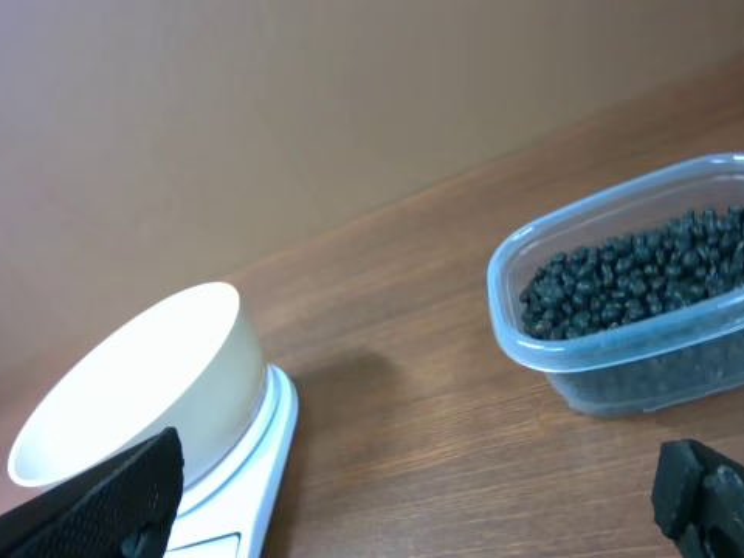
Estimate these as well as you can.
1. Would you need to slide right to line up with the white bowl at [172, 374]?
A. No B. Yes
A
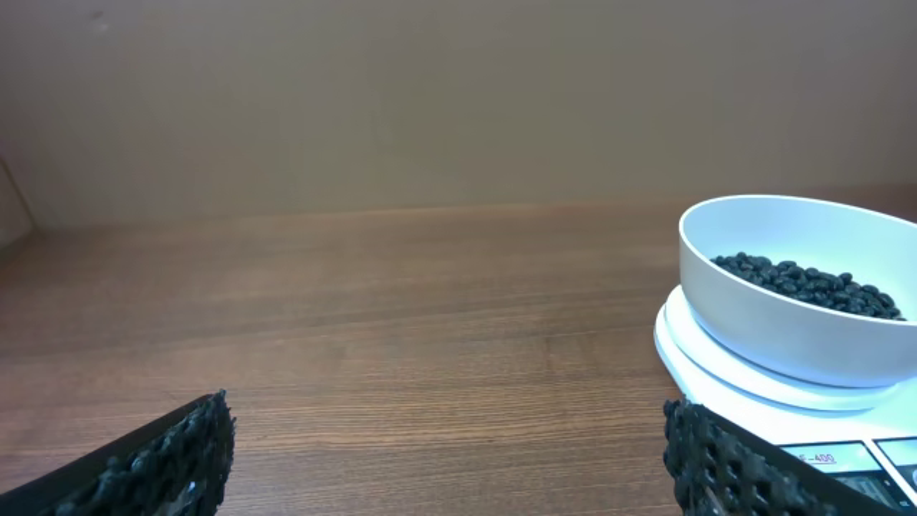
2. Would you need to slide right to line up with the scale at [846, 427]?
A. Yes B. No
A
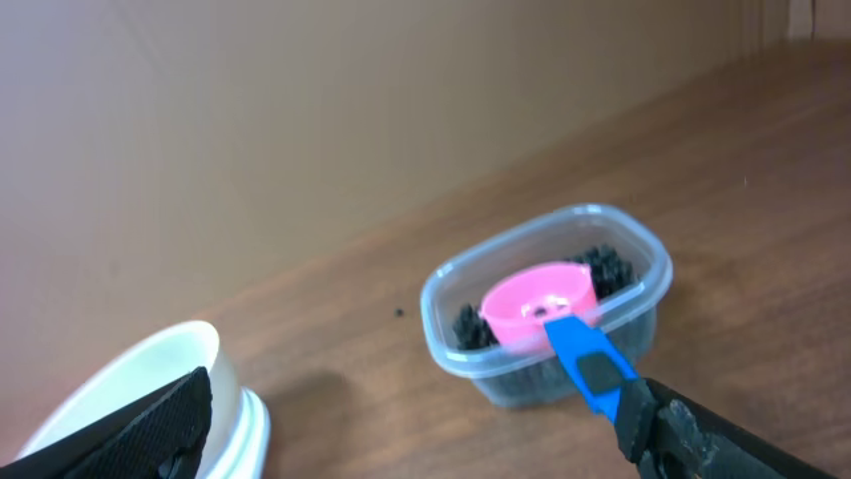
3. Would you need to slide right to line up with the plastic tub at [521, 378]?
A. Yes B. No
A
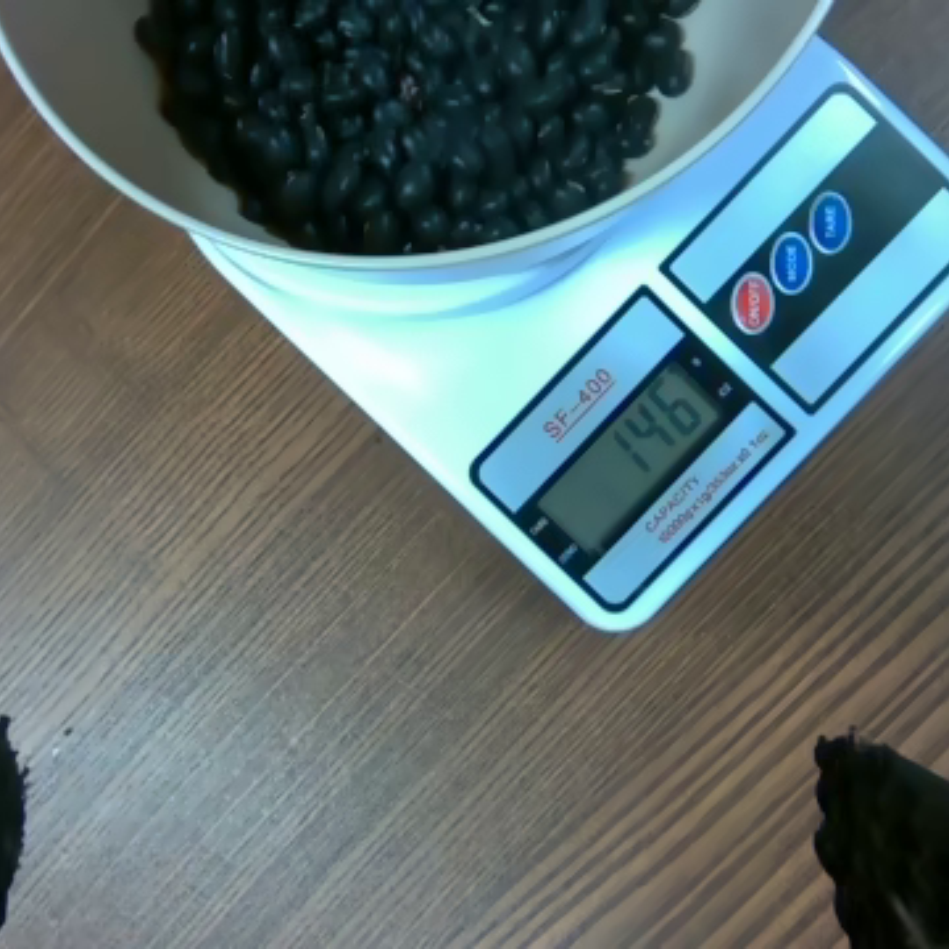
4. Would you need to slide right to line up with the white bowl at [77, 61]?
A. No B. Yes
A
